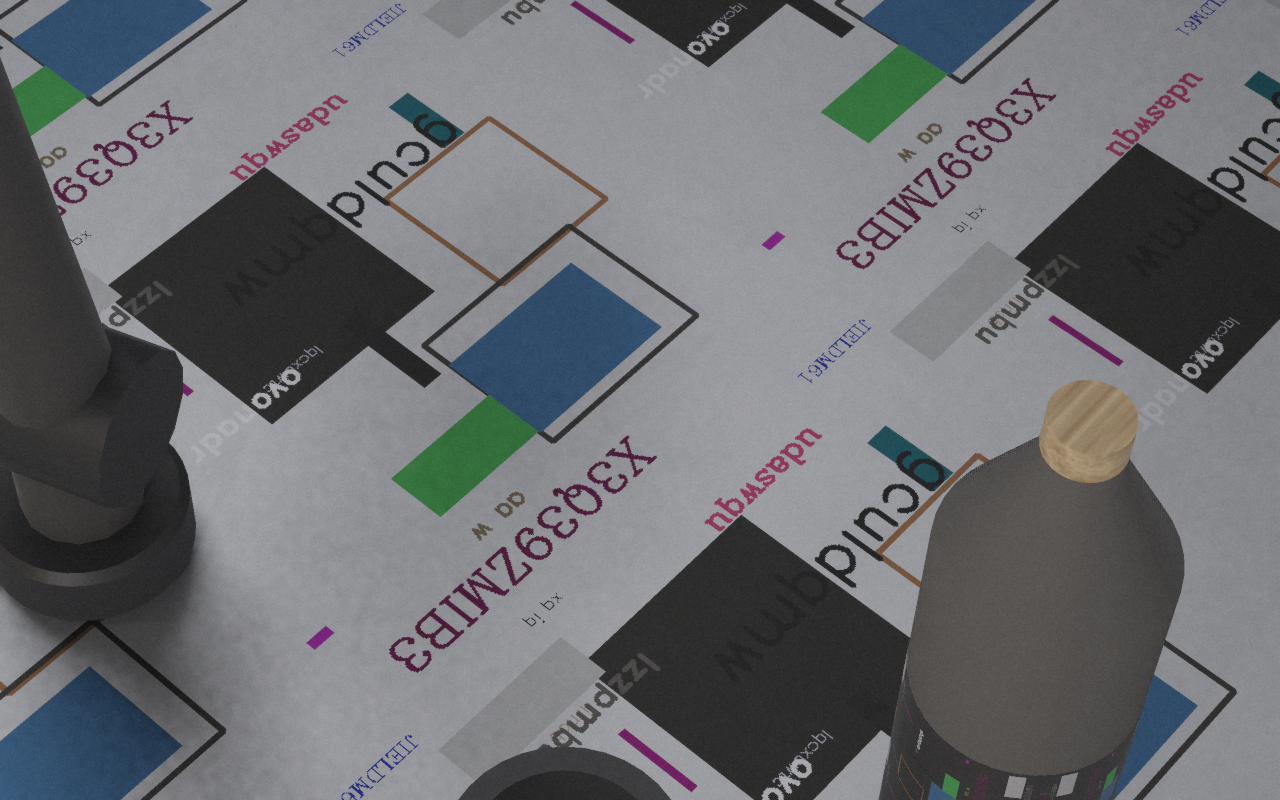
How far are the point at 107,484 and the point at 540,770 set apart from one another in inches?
8.25

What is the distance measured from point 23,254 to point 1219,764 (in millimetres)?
539

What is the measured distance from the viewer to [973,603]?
958mm

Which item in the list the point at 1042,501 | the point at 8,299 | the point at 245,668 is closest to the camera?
the point at 1042,501

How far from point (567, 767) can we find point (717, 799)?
80 mm

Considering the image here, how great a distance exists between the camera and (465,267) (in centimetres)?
135.0

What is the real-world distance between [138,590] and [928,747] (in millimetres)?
370

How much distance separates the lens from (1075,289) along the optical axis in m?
1.352

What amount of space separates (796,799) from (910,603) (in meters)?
0.112

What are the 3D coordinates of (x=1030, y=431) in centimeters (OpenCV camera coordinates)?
(17.9, 1.4, 130.1)

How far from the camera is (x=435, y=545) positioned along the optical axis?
4.113 feet

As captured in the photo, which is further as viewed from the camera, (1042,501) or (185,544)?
(185,544)

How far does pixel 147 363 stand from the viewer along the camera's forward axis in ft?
3.752

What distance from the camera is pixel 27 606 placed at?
1.222m

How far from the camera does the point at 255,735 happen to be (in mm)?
1193

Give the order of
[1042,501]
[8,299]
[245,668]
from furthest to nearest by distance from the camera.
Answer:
1. [245,668]
2. [8,299]
3. [1042,501]

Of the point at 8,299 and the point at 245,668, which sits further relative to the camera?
the point at 245,668

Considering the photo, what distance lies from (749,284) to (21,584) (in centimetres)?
37.0

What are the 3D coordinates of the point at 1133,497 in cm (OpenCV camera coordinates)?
(16.3, 3.2, 93.8)

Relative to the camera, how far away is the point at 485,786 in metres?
1.127

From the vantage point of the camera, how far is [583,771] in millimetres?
1132

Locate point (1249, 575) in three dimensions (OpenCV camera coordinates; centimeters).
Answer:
(27.0, 7.8, 125.6)
